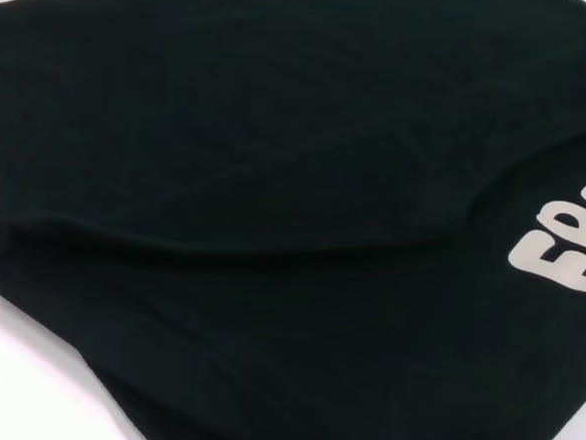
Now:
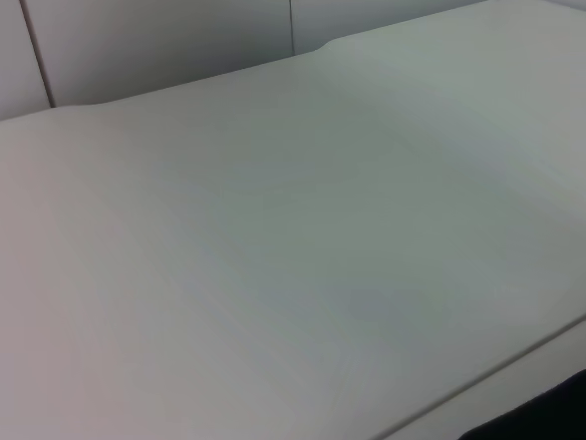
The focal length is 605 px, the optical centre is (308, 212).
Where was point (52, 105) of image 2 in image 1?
out of view
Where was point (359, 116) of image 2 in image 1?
out of view
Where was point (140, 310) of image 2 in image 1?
out of view
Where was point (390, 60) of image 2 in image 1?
out of view
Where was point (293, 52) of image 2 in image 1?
out of view
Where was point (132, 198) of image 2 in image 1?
out of view
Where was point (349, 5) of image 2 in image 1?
out of view
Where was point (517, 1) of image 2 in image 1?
out of view
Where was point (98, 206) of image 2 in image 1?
out of view
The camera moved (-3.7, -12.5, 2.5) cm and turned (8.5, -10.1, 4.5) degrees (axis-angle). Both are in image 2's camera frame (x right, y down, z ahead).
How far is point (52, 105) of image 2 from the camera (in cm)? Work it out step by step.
Same point in image 1: out of view, so can't triangulate
Depth by eye ≈ 71.6 cm
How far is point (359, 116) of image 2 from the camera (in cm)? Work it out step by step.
Same point in image 1: out of view, so can't triangulate
Depth by eye ≈ 66.5 cm
